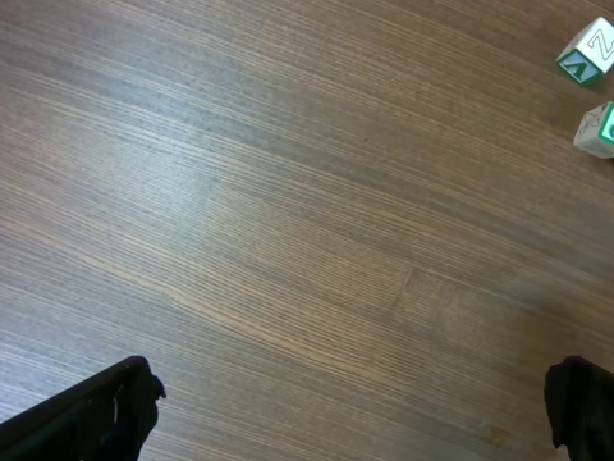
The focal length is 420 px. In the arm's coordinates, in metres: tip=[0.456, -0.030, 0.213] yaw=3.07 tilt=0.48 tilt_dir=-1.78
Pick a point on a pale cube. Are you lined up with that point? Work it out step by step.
Pale cube: at (596, 46)
Where the gripper would land: (335, 280)
Error right in the picture ~ 0.191 m
Error up in the picture ~ 0.175 m
Picture right, in the arm's axes = (cos(yaw), sin(yaw)) = (cos(3.07), sin(3.07)) = (-0.997, 0.072)
Picture up, in the arm's axes = (-sin(yaw), cos(yaw)) = (-0.072, -0.997)
Move = error right * picture right + error up * picture up = 0.191 * (-0.997, 0.072) + 0.175 * (-0.072, -0.997) = (-0.203, -0.161) m
Goal = tip + move = (0.456, -0.030) + (-0.203, -0.161) = (0.253, -0.191) m
Distance to move = sqrt((-0.203)**2 + (-0.161)**2) = 0.259 m
Lined up (within 0.02 m)? 0.259 >= 0.02, so no
